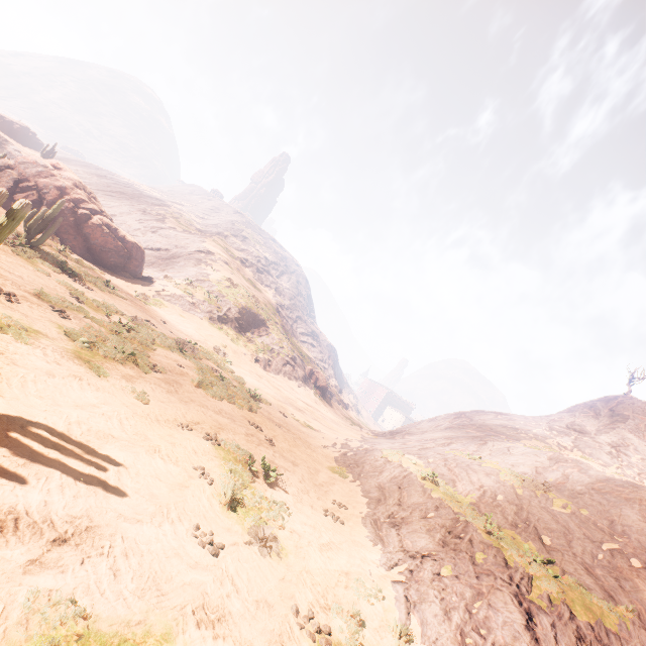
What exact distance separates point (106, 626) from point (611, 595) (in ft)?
43.0

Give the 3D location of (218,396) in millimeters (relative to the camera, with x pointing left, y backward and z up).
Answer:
(4670, -14438, -3271)

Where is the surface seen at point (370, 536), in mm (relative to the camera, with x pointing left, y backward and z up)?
(-1539, -10367, -6852)

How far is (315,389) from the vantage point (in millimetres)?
45938

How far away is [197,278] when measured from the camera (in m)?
37.5

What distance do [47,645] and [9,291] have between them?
34.7 ft

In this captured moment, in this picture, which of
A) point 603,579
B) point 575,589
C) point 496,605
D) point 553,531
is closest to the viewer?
point 496,605

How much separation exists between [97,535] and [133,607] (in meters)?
1.12

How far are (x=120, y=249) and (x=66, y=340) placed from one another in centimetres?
1997

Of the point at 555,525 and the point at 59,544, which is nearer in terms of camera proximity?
the point at 59,544

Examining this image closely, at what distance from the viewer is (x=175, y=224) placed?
55.3 metres

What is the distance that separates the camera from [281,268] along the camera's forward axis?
75312mm

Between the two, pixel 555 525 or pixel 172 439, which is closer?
pixel 172 439

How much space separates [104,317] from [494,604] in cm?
1676

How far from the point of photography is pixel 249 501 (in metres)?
8.05

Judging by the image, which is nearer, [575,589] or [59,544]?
[59,544]

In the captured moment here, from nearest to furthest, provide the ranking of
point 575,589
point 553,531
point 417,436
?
point 575,589 → point 553,531 → point 417,436

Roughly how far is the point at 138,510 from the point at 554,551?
43.1ft

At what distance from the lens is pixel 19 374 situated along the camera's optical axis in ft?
21.8

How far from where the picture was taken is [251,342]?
3444cm

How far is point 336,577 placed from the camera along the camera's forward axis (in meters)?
7.46

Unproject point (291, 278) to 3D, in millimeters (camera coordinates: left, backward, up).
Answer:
(7617, -77375, 10760)

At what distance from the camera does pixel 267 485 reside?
962 centimetres
